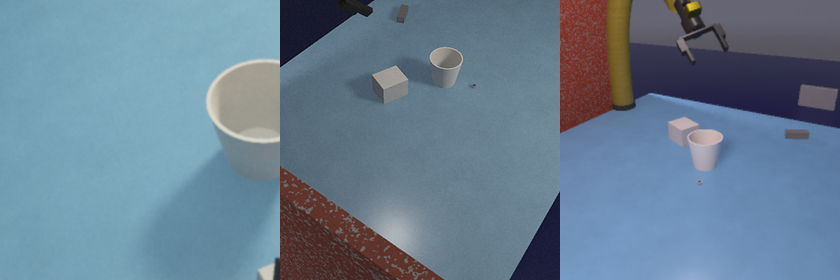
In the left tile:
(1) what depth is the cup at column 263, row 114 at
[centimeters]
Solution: about 39 cm
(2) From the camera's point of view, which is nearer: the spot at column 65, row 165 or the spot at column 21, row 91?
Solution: the spot at column 65, row 165
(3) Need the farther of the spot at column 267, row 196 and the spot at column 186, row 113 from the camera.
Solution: the spot at column 186, row 113
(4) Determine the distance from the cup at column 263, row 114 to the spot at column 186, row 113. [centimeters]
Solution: about 8 cm
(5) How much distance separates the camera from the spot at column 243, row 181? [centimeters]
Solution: about 38 cm
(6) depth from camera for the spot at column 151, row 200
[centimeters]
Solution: about 39 cm
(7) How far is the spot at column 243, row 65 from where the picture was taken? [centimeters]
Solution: about 35 cm
